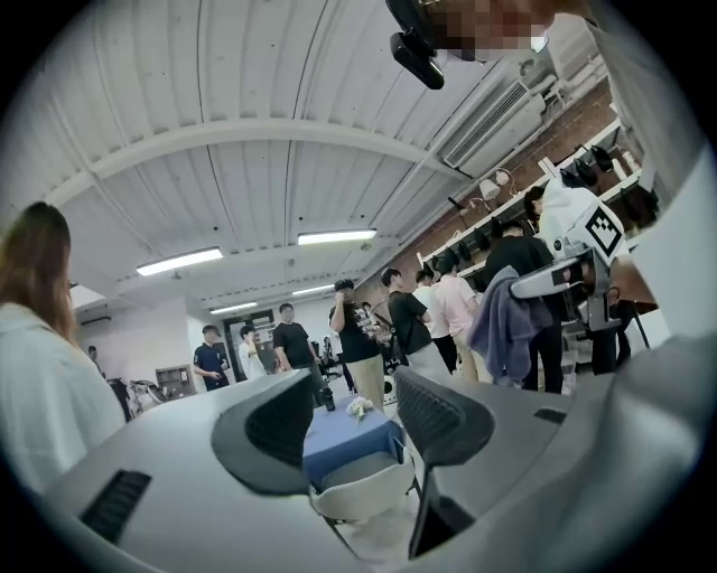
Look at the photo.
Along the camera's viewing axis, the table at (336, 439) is 76 cm out.
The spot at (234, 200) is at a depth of 155 cm.
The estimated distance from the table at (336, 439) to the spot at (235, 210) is 242 cm.
